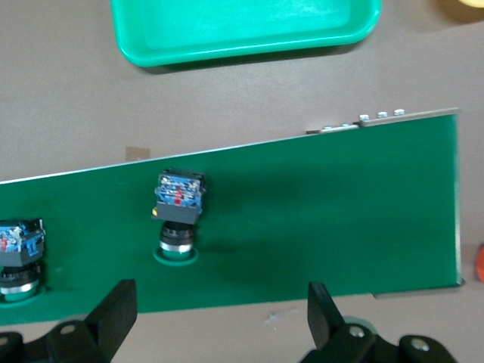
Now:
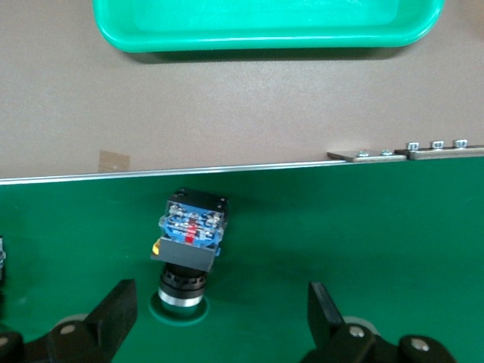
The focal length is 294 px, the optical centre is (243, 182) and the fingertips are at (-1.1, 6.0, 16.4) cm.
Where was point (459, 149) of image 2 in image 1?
[397, 116]
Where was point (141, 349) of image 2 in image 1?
[151, 289]
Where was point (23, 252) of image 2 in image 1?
[58, 228]
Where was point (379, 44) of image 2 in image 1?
[335, 43]
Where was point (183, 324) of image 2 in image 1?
[180, 264]
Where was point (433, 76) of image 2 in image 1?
[383, 63]
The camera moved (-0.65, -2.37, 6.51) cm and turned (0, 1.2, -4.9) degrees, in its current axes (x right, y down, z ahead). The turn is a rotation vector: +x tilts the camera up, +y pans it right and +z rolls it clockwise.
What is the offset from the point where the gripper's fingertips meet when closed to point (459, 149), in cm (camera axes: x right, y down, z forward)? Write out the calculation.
Match in image 1: (397, 116)
Lens distortion: small
Without the rotation = (397, 116) rotated by (0, -1.2, 4.9) degrees = (394, 130)
Parallax in x = 394 - 459 = -65 px
Pixels from centre = 394 - 243 = 151 px
Depth = (focal length * move right - pixels from centre * move ahead) / parallax = (294 * (-0.65) - 151 * 6.51) / (-65) = (-191.1 - 983.01) / (-65) = -1174.11 / (-65) = 18.1 cm
Right of the camera ~ 13.5 cm
Down from the camera ~ -2.1 cm
Offset = (right, down, depth) - fingertips = (13.5, -2.1, 18.1) - (-1.1, 6.0, 16.4) = (14.6, -8.1, 1.7) cm
Would closing now pinch that exact spot? no
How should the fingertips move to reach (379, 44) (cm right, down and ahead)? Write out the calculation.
Match in image 1: (335, 43)
Lens distortion: small
Without the rotation = (335, 43) rotated by (0, -1.2, 4.9) degrees = (340, 52)
Parallax in x = 340 - 379 = -39 px
Pixels from centre = 340 - 243 = 97 px
Depth = (focal length * move right - pixels from centre * move ahead) / parallax = (294 * (-0.65) - 97 * 6.51) / (-39) = (-191.1 - 631.47) / (-39) = -822.57 / (-39) = 21.1 cm
Right of the camera ~ 9.8 cm
Down from the camera ~ -10.1 cm
Offset = (right, down, depth) - fingertips = (9.8, -10.1, 21.1) - (-1.1, 6.0, 16.4) = (10.9, -16.1, 4.7) cm
Would closing now pinch that exact spot? no
